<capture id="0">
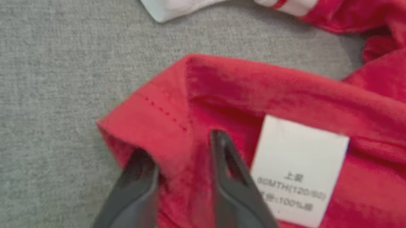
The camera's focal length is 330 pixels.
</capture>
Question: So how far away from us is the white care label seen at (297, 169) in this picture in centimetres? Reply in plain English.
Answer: The range from the camera to the white care label seen at (297, 169) is 10.3cm.

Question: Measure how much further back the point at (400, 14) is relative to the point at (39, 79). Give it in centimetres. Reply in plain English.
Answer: The depth gap between the point at (39, 79) and the farther point at (400, 14) is 2.5cm.

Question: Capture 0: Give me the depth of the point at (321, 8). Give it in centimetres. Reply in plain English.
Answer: In camera coordinates, the point at (321, 8) has a depth of 13.1cm.

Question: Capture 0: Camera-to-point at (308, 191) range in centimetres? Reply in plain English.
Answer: The distance from the camera to the point at (308, 191) is 10.4cm.

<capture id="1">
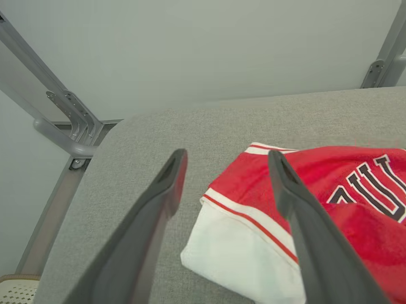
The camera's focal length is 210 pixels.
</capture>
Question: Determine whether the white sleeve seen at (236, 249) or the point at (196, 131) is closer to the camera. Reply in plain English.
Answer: Comparing the white sleeve seen at (236, 249) with the point at (196, 131), the nearer to the camera is the white sleeve seen at (236, 249).

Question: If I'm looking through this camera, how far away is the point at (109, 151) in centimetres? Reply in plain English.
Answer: Looking through the camera, the point at (109, 151) is about 37.7cm away.

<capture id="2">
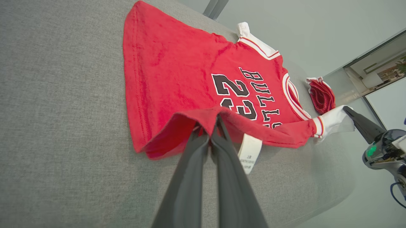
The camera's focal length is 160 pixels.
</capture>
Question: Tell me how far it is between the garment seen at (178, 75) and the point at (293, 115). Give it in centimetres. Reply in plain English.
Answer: Between the garment seen at (178, 75) and the point at (293, 115), the distance is 28.5cm.

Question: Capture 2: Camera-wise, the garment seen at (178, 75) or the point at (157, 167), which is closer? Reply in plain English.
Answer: Checking the garment seen at (178, 75) against the point at (157, 167), the one with less depth is the point at (157, 167).

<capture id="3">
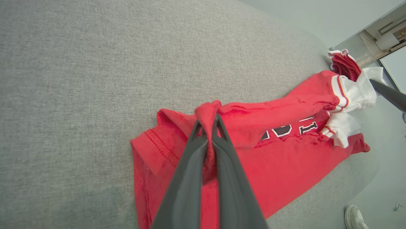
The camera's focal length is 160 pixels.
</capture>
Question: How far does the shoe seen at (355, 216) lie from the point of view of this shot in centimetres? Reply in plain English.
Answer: The shoe seen at (355, 216) appears at a camera distance of 66.9cm.

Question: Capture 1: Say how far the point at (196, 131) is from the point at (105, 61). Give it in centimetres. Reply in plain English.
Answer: The straight-line distance between the point at (196, 131) and the point at (105, 61) is 46.2cm.

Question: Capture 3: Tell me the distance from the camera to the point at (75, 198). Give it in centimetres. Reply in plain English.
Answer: As far as I can tell, the point at (75, 198) is 10.8cm from the camera.

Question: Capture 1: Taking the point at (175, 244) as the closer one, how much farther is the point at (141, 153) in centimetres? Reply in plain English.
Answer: Taking the point at (175, 244) as the reference, the point at (141, 153) is farther away by 10.5cm.

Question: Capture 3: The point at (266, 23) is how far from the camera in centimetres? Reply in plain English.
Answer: The photo places the point at (266, 23) at a depth of 36.0cm.

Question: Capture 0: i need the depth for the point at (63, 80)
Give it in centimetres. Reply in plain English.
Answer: The distance from the camera to the point at (63, 80) comes out to 10.4cm.

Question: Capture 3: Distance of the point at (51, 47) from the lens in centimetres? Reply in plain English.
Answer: The range from the camera to the point at (51, 47) is 13.4cm.

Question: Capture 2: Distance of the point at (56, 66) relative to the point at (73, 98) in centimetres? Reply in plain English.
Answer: Measured in 3D, the distance from the point at (73, 98) to the point at (56, 66) is 4.2cm.

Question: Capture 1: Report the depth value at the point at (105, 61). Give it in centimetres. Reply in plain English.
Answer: The distance between the lens and the point at (105, 61) is 62.1cm.

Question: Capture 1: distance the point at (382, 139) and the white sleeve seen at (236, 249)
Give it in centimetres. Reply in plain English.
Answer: The white sleeve seen at (236, 249) lies at a distance from the point at (382, 139) of about 24.0cm.

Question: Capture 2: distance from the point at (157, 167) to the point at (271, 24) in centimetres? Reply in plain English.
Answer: The point at (157, 167) and the point at (271, 24) sit about 85.7cm from each other.

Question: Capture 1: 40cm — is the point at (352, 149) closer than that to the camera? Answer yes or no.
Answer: yes

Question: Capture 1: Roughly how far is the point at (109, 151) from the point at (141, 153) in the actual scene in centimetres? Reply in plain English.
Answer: A string stretched from the point at (109, 151) to the point at (141, 153) would measure 7.6cm.

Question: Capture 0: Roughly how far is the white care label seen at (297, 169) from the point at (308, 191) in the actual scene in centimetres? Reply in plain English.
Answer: The distance of the white care label seen at (297, 169) from the point at (308, 191) is about 0.8cm.

